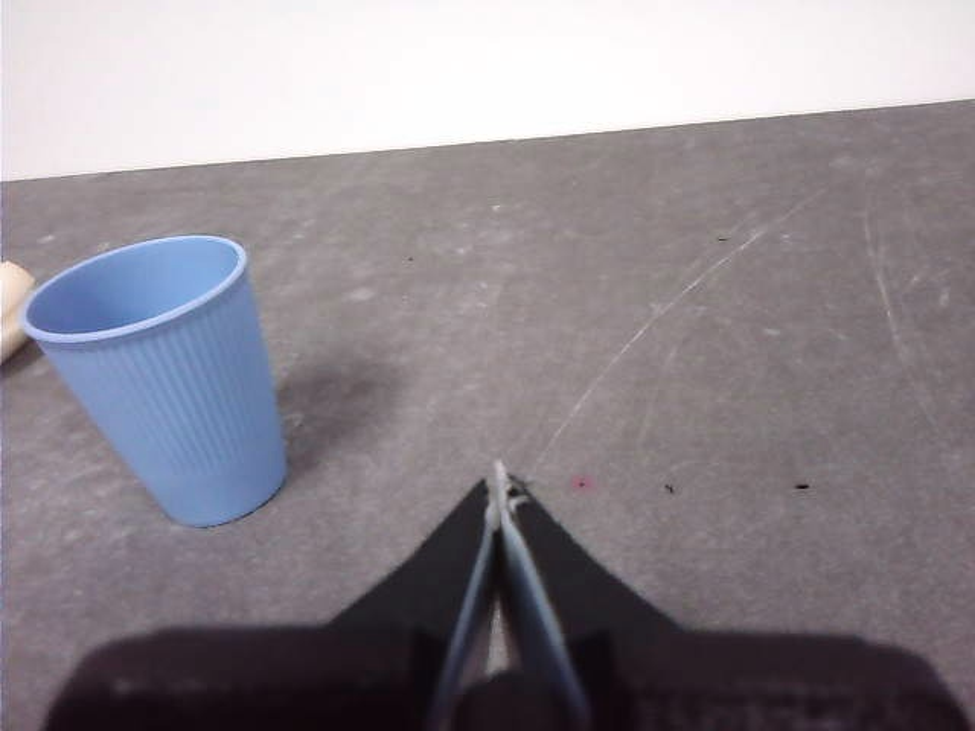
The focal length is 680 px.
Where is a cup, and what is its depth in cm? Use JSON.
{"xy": [147, 328], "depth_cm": 24.4}
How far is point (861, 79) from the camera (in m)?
0.662
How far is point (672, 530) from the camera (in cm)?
27.3
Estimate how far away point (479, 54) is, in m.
0.680
